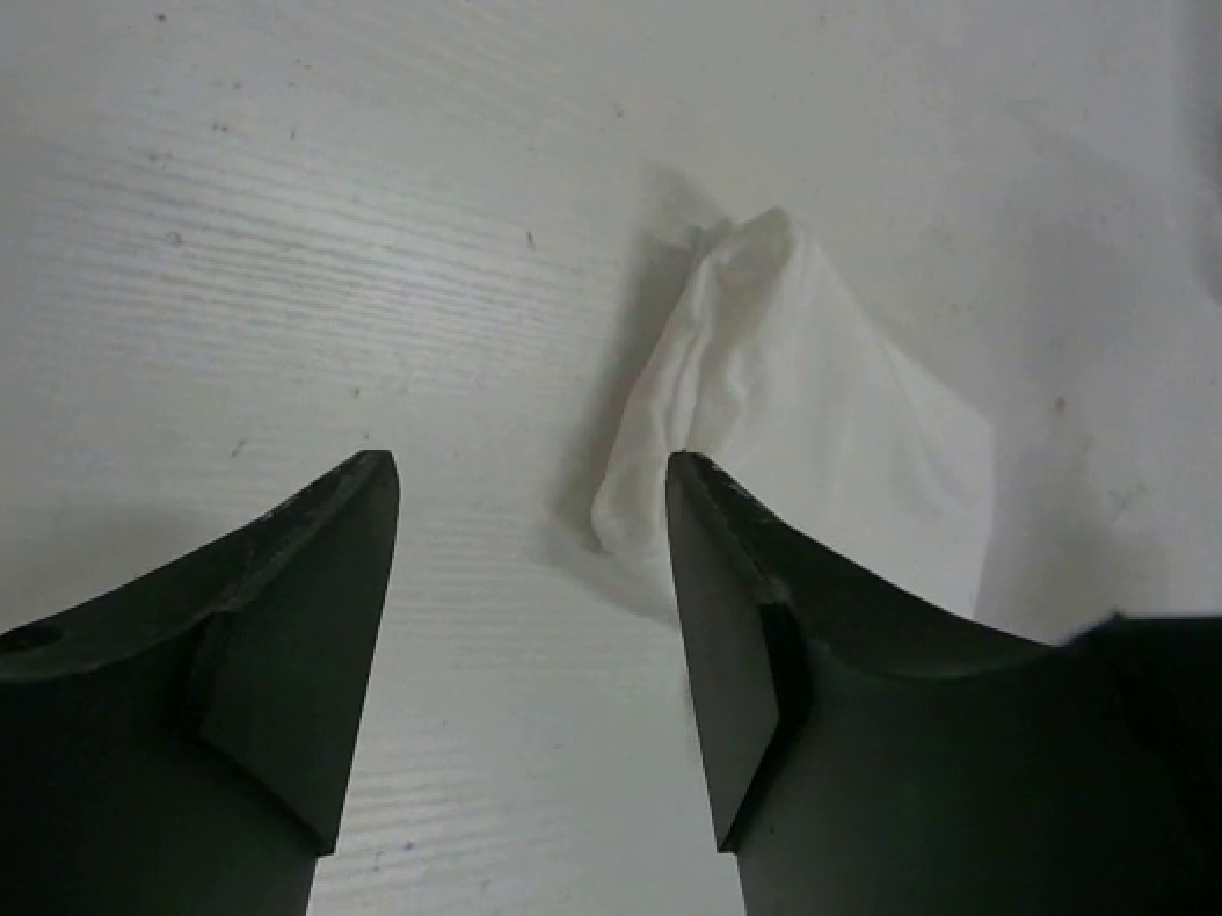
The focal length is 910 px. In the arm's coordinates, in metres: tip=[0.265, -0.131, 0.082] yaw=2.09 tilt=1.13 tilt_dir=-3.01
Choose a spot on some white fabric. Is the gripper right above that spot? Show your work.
White fabric: at (770, 376)
Going straight down, the gripper lands at: (343, 473)
Offset right in the picture: about 0.111 m
Offset up in the picture: about 0.027 m
Picture right, in the arm's axes = (cos(yaw), sin(yaw)) = (cos(2.09), sin(2.09)) = (-0.496, 0.868)
Picture up, in the arm's axes = (-sin(yaw), cos(yaw)) = (-0.868, -0.496)
Move = offset right * picture right + offset up * picture up = 0.111 * (-0.496, 0.868) + 0.027 * (-0.868, -0.496) = (-0.078, 0.083) m
Goal = tip + move = (0.265, -0.131) + (-0.078, 0.083) = (0.187, -0.048) m
Length of the move = sqrt((-0.078)^2 + 0.083^2) = 0.114 m
Lined up (within 0.02 m)? 0.114 >= 0.02, so no
